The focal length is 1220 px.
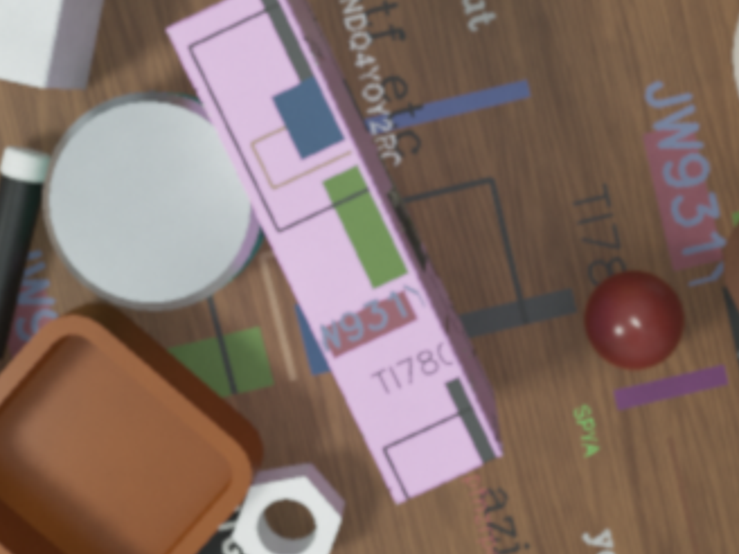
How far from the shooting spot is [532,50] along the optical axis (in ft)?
1.606

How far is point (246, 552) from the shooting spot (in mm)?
505

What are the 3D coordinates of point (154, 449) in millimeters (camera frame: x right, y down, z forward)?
(-89, 71, 520)

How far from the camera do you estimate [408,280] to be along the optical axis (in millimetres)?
412

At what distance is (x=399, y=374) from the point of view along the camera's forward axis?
41.6 centimetres

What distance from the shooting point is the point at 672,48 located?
1.593ft

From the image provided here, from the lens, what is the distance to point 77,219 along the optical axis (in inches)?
18.73

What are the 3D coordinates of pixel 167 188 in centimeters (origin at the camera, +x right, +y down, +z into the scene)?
(-7.7, -3.4, 47.2)

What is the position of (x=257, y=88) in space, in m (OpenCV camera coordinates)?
(-0.037, -0.063, 0.406)

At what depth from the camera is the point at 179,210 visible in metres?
0.473

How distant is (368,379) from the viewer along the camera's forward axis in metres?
0.417

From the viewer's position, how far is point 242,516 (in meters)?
0.503
